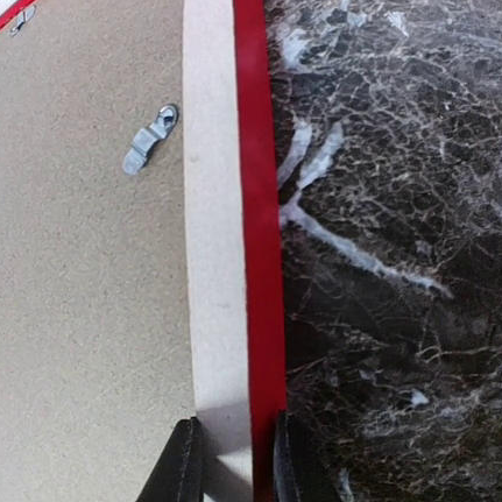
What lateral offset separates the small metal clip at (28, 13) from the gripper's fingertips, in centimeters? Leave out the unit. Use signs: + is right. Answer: -11.0
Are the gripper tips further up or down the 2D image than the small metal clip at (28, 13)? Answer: down
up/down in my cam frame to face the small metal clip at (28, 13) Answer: up
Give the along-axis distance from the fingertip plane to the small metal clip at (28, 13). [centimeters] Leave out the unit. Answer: 13.8
